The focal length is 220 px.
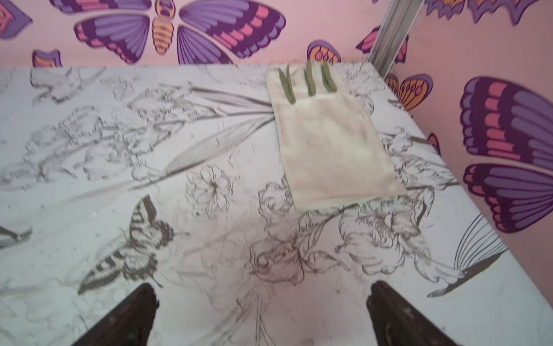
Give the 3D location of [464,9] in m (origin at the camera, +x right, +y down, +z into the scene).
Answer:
(0.263, -0.214, 0.327)

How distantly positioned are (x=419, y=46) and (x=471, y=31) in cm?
8.7

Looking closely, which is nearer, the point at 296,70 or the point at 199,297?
the point at 199,297

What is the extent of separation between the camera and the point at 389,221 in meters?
0.250

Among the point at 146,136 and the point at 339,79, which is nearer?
the point at 146,136

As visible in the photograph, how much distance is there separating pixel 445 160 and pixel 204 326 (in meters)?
0.396

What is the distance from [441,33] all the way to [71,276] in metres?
0.549

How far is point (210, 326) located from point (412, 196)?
24.9cm

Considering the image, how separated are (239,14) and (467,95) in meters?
0.364

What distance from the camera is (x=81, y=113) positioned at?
0.296 metres

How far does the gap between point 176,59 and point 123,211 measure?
295mm

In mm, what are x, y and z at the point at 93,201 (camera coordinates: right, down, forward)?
(-194, 28, 222)

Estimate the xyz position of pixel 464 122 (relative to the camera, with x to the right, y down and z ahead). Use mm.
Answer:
(267, -67, 335)

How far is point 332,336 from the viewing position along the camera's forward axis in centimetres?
18.2

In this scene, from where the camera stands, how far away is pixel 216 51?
1.319 feet

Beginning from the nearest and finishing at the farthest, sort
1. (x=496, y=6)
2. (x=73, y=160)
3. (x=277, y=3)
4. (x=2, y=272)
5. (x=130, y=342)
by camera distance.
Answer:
(x=130, y=342)
(x=2, y=272)
(x=73, y=160)
(x=496, y=6)
(x=277, y=3)

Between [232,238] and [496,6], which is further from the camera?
[496,6]

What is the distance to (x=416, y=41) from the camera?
16.05 inches

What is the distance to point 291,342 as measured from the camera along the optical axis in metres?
0.176

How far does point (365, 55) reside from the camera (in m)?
0.461

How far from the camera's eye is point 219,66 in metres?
0.400

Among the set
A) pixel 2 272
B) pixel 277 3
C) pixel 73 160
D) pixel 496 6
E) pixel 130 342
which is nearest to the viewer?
pixel 130 342

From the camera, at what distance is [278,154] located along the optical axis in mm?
290
